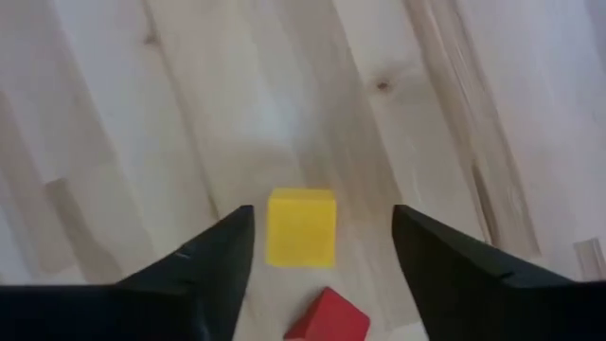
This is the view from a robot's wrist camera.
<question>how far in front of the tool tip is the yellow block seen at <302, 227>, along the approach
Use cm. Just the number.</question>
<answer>1.8</answer>
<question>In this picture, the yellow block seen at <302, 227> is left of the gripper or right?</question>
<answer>left</answer>
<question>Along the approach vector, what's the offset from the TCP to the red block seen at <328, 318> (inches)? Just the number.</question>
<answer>0.8</answer>
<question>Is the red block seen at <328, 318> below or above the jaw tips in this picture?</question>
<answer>below</answer>
